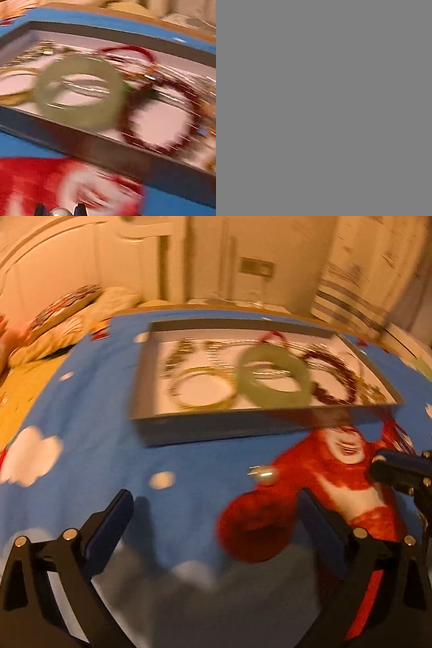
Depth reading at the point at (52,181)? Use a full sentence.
The distance between the lens and the point at (52,181) is 15.8cm.
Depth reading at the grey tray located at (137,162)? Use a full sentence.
The distance between the lens and the grey tray located at (137,162) is 15.2cm.
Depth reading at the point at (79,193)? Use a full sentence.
The distance between the lens and the point at (79,193) is 15.2cm.
